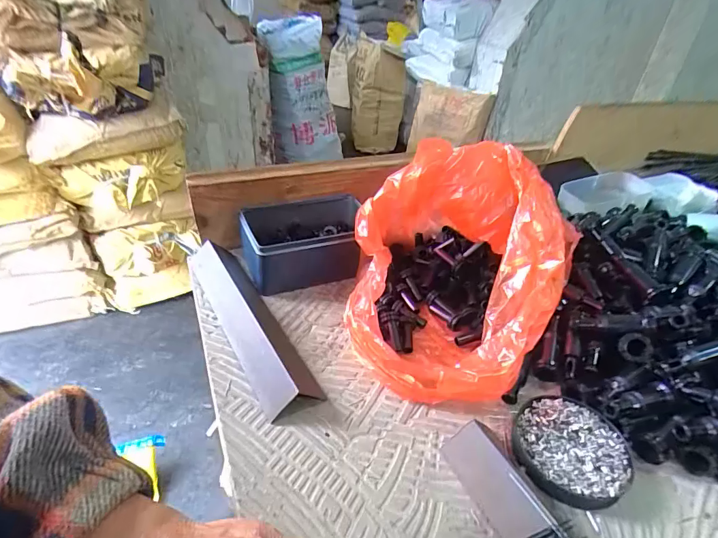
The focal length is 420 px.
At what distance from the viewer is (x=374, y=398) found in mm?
354

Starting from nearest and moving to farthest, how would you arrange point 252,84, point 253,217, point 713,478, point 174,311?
1. point 713,478
2. point 253,217
3. point 174,311
4. point 252,84

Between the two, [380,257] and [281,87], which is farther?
[281,87]

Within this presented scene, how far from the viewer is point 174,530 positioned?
0.791 feet

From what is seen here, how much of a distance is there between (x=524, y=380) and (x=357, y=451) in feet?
0.548

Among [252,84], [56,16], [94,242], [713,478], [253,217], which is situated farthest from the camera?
[252,84]

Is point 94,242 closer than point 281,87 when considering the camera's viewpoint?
Yes

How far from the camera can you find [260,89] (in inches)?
82.36

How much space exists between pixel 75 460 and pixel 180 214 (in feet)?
4.731

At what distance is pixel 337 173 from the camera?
0.520 m

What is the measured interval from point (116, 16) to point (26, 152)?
1.622 feet

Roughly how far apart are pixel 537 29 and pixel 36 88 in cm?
238.0

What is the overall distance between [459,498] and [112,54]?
1459mm

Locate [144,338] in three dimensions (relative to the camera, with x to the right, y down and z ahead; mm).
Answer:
(-800, 260, 1548)

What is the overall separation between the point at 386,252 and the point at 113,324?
5.001ft

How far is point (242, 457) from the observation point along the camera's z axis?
0.302m

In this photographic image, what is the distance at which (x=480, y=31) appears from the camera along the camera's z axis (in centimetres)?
237.6

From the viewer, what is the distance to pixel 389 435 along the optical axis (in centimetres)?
32.6

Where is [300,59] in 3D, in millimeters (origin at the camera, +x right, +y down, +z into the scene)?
(-304, -1093, 2172)

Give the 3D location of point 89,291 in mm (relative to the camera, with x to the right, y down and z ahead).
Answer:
(-1012, 86, 1563)

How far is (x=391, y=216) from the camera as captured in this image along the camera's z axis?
0.426m

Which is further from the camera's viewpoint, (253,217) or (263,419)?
(253,217)

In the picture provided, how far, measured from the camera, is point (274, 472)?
29.6 centimetres
